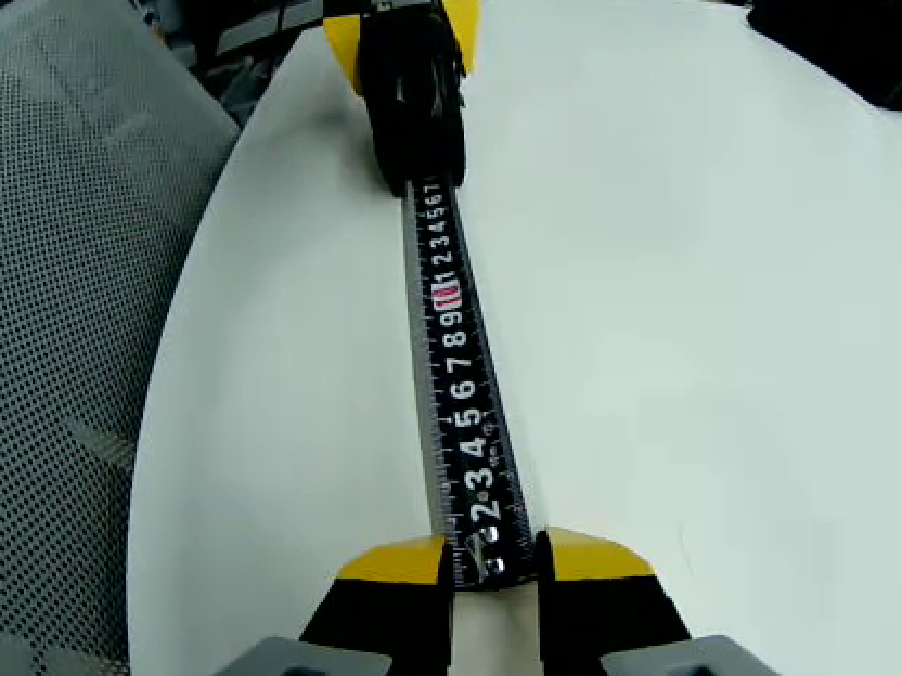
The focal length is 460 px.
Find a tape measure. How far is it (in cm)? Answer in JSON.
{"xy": [480, 508], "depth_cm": 12.5}
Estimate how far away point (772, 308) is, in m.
0.17
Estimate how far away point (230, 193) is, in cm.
24.7
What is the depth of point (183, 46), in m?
0.84
